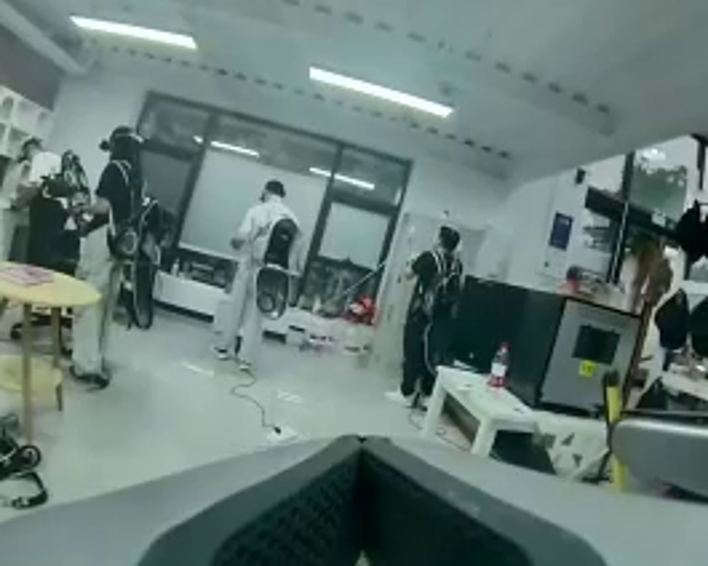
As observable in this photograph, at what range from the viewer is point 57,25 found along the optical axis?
3.169m

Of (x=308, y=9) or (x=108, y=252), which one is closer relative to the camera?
(x=108, y=252)

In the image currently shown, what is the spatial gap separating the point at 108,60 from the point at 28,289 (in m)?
4.078

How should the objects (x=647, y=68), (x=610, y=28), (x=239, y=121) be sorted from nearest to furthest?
(x=610, y=28), (x=647, y=68), (x=239, y=121)

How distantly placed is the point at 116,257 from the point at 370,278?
2904 millimetres

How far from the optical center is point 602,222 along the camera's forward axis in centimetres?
530.7

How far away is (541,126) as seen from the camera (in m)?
3.501

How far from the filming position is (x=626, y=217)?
5349 millimetres

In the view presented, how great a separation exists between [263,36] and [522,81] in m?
2.258

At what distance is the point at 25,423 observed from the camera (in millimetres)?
1427

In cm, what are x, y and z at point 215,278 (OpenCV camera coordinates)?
(-163.0, -3.5, 458.9)

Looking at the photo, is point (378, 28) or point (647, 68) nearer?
point (647, 68)

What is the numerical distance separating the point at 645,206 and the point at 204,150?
6408 mm

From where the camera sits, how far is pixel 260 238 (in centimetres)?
318.7

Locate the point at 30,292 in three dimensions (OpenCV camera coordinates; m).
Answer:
(-1.285, 0.059, 1.355)

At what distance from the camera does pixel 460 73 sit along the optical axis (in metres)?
2.807

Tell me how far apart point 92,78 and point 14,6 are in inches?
54.27

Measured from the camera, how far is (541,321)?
5.368 feet

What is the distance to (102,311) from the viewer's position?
2261 millimetres

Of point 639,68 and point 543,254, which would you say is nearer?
point 639,68

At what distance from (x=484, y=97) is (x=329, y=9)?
5.124ft

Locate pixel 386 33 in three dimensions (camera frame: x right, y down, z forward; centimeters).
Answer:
(24.5, -186.6, 267.9)

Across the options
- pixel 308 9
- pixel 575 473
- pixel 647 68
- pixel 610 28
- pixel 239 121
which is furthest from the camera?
pixel 239 121
